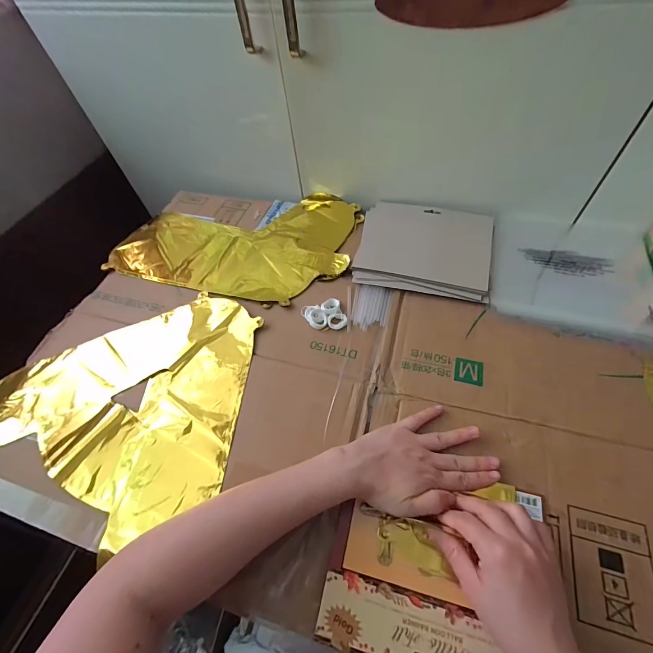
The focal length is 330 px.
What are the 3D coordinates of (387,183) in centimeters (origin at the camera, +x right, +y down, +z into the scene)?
(13.1, -30.7, 71.4)

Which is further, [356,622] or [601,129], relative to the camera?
[601,129]

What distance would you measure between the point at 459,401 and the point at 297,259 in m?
0.318

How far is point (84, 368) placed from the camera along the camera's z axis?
1.522ft

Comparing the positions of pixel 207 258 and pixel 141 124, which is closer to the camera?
pixel 207 258

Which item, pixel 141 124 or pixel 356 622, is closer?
pixel 356 622

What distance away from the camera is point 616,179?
51.7cm

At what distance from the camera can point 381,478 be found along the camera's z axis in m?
0.313

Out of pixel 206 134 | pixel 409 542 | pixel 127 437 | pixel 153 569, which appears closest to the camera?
pixel 153 569

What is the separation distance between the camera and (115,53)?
2.392 ft

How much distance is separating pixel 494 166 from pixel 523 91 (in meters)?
0.121

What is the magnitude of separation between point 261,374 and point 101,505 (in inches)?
8.57

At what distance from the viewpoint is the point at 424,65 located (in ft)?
2.070

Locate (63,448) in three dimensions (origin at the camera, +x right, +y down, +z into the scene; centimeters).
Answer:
(-31.3, 14.5, 39.6)

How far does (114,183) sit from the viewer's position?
0.796 m

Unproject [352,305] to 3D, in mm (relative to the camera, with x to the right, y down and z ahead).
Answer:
(37, -30, 477)

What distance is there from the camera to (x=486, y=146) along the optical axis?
64.2 cm

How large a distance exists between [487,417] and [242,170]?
0.970m

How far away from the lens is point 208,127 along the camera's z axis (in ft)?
3.051

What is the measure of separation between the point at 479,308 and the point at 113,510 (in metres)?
0.505

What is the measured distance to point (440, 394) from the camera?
0.402 m

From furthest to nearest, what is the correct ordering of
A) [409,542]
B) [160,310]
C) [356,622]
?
[160,310]
[409,542]
[356,622]

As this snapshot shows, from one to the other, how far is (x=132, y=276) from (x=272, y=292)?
0.807 ft
